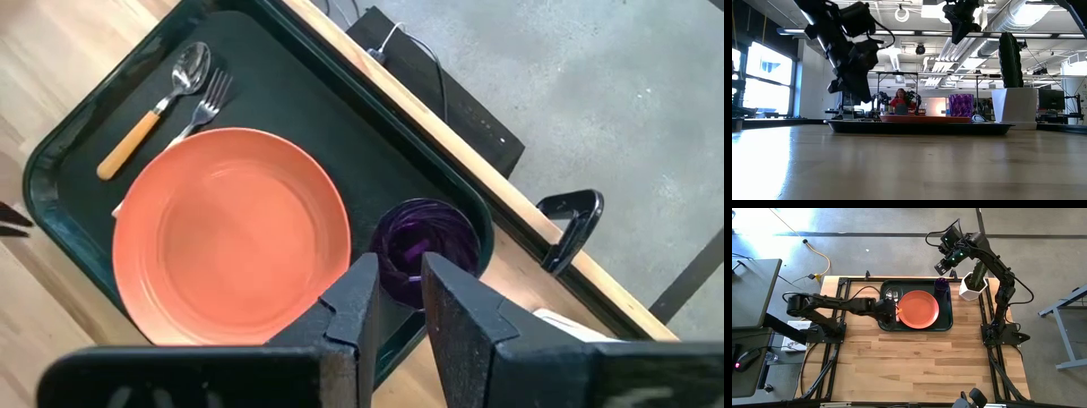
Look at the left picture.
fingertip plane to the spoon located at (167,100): 13.4 inches
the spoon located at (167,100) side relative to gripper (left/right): left
